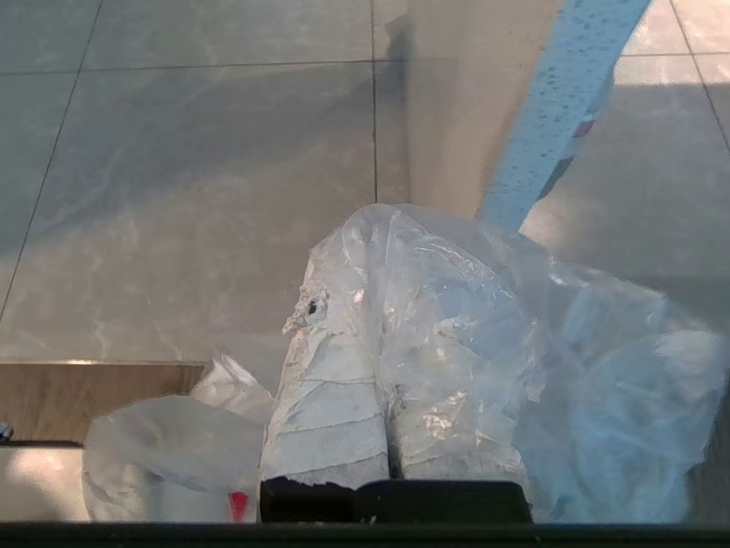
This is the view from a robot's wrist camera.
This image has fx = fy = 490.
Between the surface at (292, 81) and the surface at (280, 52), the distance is 0.085 meters.
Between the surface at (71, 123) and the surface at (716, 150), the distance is 1.196 meters.
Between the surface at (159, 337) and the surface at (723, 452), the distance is 0.818 meters.
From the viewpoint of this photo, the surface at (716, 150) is 0.909 meters away.
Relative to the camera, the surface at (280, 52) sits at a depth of 0.996 meters.
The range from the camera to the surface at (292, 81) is 0.963 meters.
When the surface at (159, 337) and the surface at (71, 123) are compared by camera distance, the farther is the surface at (71, 123).
